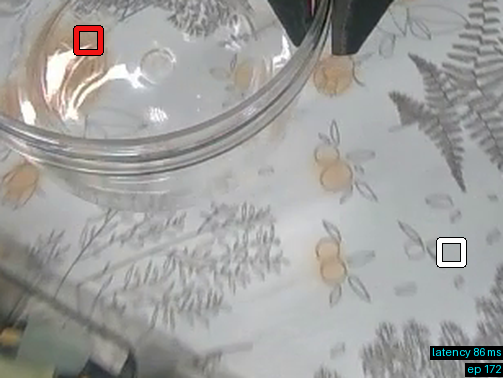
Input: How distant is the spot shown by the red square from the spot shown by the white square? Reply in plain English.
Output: About 14.7 cm, straight-line.
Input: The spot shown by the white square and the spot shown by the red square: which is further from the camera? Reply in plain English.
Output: The spot shown by the white square is more distant.
